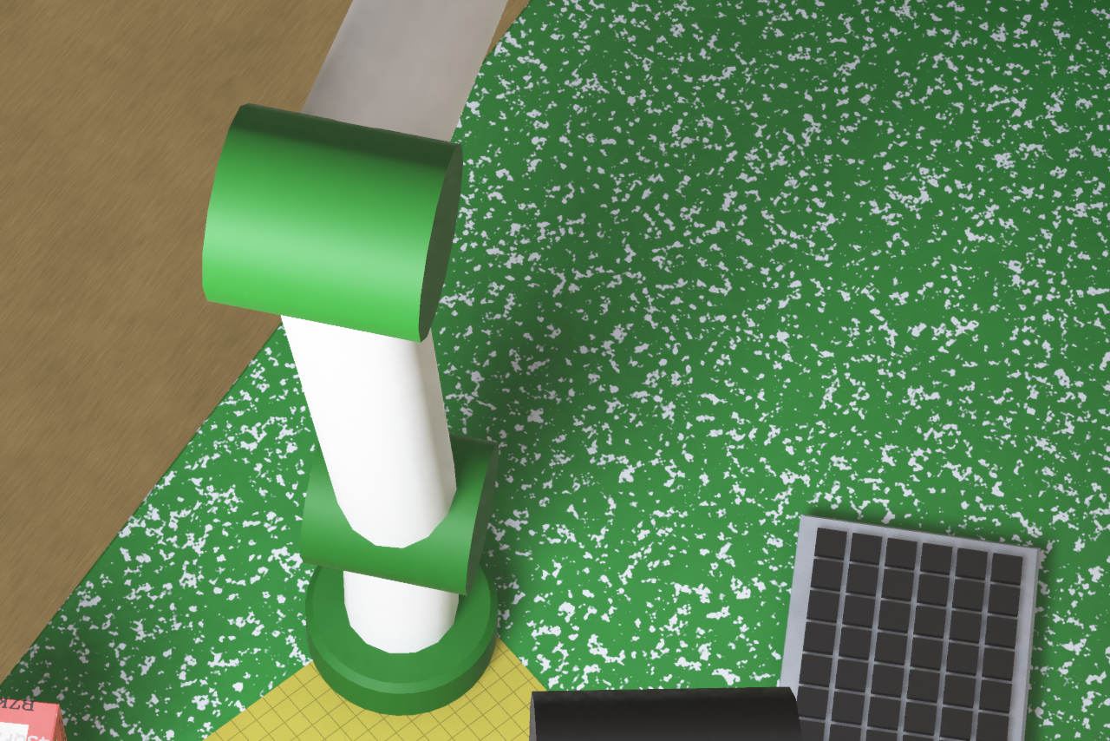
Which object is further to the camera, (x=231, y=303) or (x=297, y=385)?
(x=297, y=385)

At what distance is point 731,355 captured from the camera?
196.2 centimetres

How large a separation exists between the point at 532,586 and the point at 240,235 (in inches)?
24.12

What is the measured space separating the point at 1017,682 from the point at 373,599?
0.35 metres

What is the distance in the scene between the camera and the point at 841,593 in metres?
1.87

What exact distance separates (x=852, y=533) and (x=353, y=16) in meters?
0.59

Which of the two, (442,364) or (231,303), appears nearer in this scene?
(231,303)

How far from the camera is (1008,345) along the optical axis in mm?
1971

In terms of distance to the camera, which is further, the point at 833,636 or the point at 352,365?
the point at 833,636

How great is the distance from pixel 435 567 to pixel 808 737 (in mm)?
241

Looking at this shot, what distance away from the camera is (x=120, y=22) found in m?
2.81

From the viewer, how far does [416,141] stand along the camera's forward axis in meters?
1.32

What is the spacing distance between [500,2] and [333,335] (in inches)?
6.62

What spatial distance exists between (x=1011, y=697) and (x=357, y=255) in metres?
0.66

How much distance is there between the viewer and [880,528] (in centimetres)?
189.3

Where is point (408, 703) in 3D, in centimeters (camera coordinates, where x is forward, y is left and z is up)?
(182.6, 7.6, -17.3)

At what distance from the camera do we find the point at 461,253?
199.0 centimetres

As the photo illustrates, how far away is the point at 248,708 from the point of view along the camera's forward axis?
6.044 ft

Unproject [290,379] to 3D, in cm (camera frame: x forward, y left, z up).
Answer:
(194.4, 14.6, -0.5)

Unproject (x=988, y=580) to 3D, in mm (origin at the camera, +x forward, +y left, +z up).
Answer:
(1880, -232, -112)

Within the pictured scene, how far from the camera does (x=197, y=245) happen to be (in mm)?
2708
